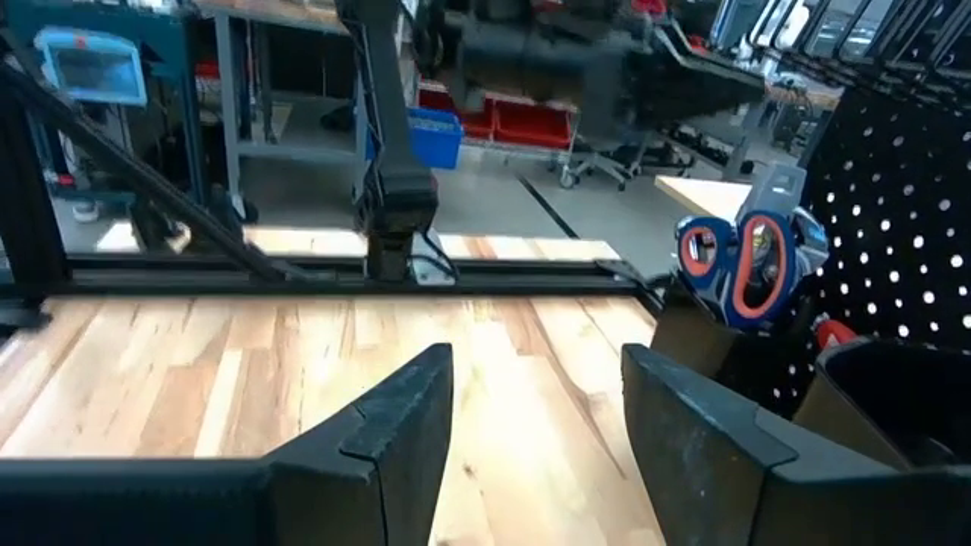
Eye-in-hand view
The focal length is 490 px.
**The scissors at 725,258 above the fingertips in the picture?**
yes

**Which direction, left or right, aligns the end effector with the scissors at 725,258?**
right

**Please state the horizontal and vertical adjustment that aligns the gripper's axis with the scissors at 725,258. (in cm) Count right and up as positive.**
(17.8, -6.8)

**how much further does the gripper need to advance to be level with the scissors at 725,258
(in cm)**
27.1

